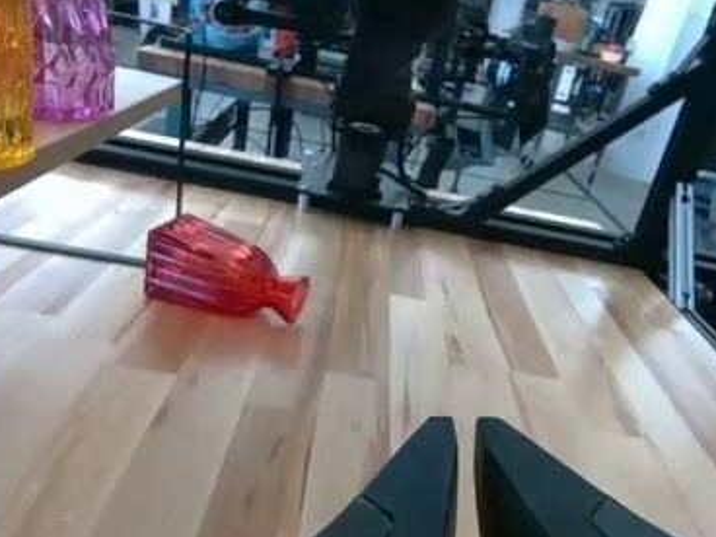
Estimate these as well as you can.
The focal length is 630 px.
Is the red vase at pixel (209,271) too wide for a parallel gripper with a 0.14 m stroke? No
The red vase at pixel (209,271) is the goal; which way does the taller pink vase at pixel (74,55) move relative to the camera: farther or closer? Farther
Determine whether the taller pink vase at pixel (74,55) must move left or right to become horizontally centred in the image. Right
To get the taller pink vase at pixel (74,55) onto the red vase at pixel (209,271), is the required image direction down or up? Down
